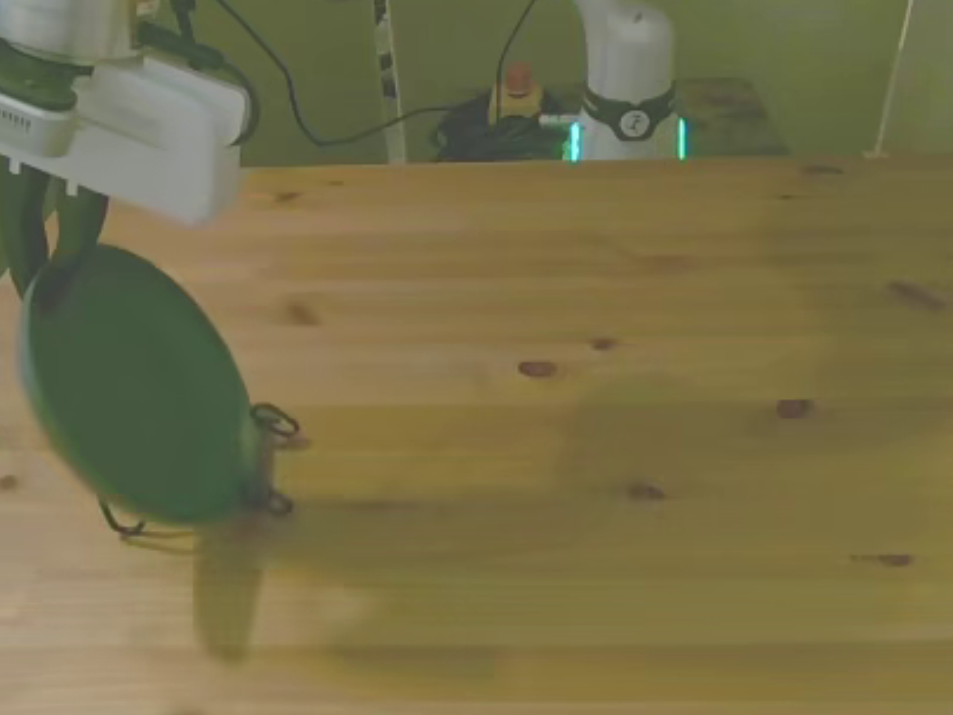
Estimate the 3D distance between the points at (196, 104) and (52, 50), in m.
0.069
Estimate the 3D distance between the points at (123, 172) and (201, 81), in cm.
6.6
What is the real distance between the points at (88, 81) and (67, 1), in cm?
4.9
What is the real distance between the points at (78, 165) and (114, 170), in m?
0.020
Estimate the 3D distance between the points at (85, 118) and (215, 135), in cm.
7.0
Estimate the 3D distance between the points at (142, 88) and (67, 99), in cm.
4.7
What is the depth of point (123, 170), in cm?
47.8
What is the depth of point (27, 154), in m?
0.487
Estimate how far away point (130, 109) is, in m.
0.465
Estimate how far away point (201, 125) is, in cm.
45.8
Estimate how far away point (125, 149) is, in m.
0.473
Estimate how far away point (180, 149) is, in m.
0.466
